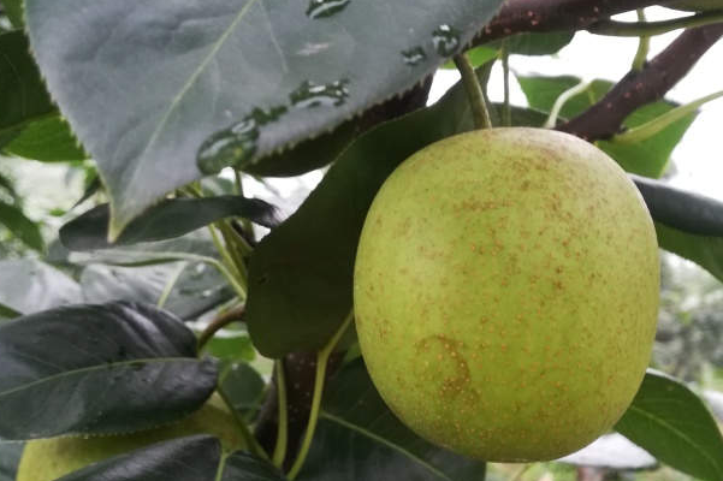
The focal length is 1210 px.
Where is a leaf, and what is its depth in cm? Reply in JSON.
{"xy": [230, 42], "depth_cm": 20.8}
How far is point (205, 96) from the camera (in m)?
0.20
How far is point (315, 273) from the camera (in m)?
0.36
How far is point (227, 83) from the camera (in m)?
0.20
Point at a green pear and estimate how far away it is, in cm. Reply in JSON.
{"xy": [508, 292], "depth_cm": 28.6}
